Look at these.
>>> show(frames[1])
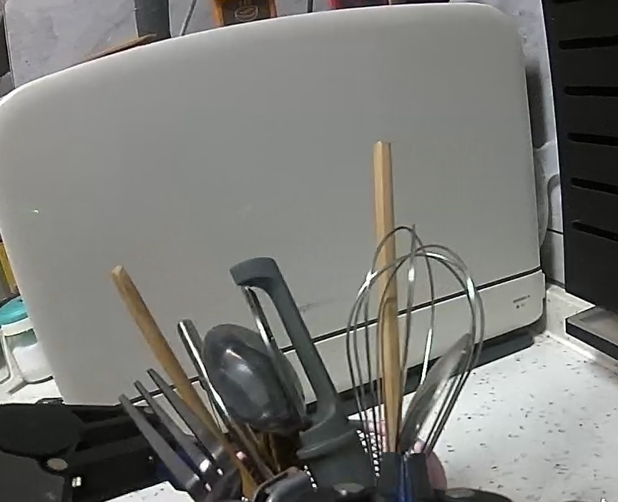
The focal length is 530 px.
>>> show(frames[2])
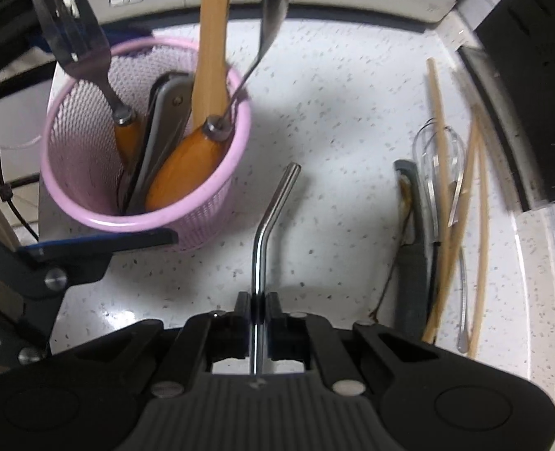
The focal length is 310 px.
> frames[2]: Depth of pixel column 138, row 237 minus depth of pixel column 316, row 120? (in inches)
Approximately -5 inches
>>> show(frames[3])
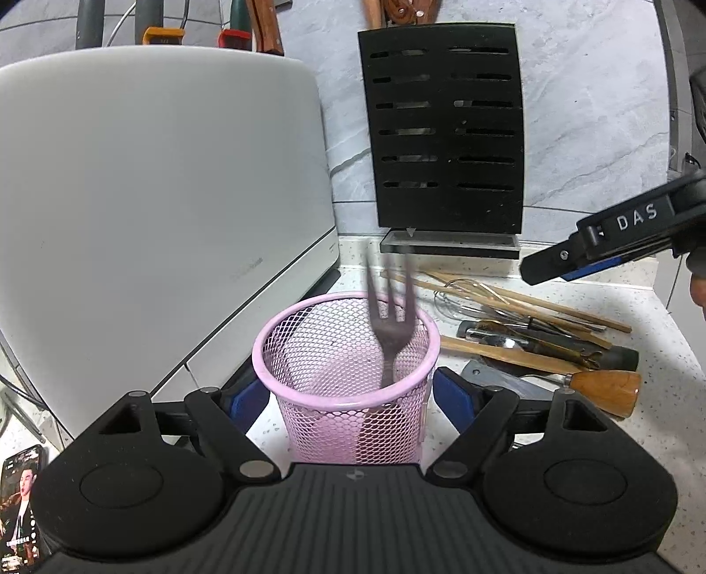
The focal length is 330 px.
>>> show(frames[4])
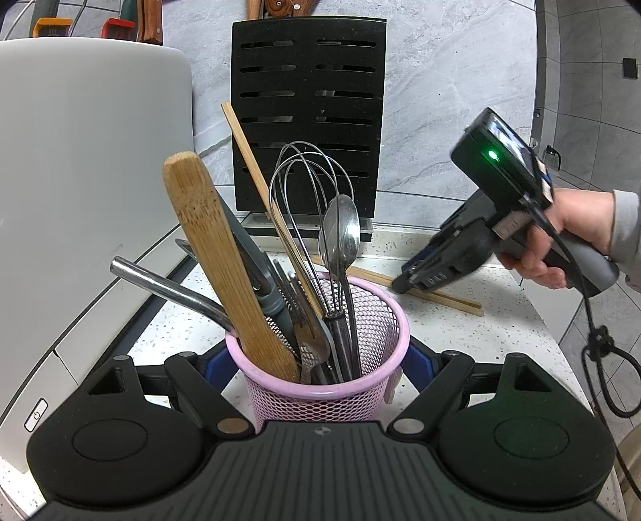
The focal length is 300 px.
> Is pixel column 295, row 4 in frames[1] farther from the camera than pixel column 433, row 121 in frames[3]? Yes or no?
Yes
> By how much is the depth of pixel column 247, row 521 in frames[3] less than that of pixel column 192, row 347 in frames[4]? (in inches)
8 inches
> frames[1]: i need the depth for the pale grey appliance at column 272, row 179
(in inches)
Approximately 13 inches
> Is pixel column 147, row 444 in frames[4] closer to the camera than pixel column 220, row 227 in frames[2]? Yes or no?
Yes
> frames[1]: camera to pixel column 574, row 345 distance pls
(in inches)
Approximately 15 inches
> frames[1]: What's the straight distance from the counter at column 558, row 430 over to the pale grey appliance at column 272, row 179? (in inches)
Approximately 10 inches
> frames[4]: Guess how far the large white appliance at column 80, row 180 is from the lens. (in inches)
Approximately 6 inches
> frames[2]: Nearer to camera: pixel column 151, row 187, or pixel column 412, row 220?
Pixel column 151, row 187
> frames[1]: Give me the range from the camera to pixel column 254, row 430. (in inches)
Approximately 7 inches
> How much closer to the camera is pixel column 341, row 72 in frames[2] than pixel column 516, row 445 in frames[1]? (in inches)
2 inches
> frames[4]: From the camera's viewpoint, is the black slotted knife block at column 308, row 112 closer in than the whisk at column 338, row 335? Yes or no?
No
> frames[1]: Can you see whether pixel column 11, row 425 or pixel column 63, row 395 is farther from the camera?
Pixel column 63, row 395
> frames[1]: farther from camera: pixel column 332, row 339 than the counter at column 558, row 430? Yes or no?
Yes
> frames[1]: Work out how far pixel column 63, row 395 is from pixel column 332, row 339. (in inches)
Approximately 7 inches
